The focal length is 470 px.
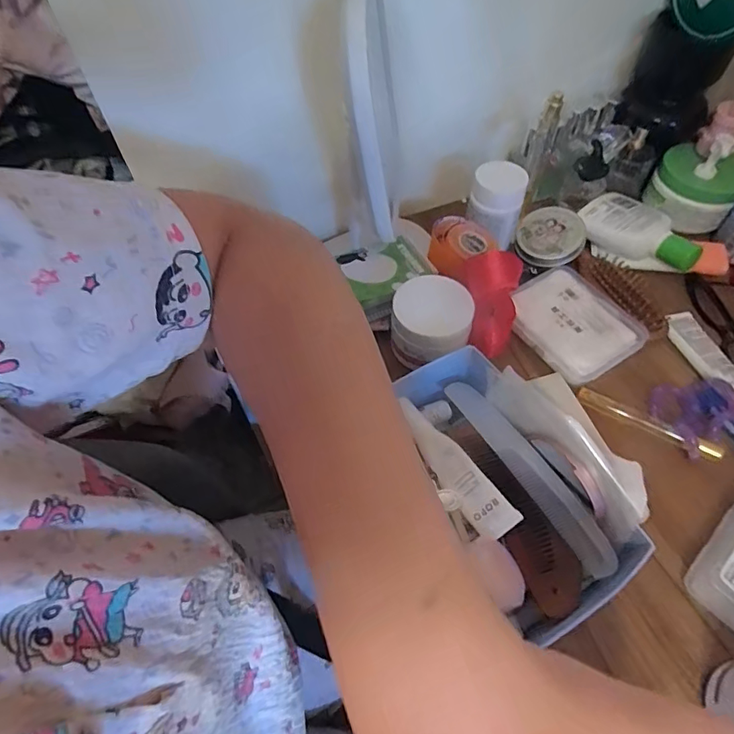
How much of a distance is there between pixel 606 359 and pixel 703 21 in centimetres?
36.2

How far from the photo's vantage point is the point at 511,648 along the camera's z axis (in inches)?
5.50

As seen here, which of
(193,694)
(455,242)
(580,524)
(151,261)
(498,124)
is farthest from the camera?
(498,124)

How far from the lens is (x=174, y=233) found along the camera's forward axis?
217 millimetres

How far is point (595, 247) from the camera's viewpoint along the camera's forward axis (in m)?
0.518

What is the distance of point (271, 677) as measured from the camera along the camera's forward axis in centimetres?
34.9

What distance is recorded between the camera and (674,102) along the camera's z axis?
0.525m

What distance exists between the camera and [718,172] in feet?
1.647

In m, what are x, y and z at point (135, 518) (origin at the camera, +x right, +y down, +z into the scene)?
(-0.114, 0.075, 0.234)

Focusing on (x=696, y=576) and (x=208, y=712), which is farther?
(x=696, y=576)

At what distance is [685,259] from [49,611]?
0.556 metres

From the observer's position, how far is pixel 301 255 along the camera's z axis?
0.229 metres

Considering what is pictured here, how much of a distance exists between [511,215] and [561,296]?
94 millimetres

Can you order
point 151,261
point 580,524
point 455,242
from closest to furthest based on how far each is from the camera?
1. point 151,261
2. point 580,524
3. point 455,242

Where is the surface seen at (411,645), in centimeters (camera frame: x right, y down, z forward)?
(1.3, 8.2, 13.9)

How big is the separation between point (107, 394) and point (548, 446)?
278 millimetres

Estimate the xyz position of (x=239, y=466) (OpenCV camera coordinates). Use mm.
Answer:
(-267, 210, 994)

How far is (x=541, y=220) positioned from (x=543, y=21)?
0.591 feet

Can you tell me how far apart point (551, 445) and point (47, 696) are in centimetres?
29.7

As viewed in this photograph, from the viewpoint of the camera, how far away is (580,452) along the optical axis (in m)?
0.303

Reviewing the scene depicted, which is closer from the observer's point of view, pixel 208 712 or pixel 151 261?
pixel 151 261

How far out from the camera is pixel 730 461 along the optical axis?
0.385 meters

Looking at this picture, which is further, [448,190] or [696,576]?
[448,190]
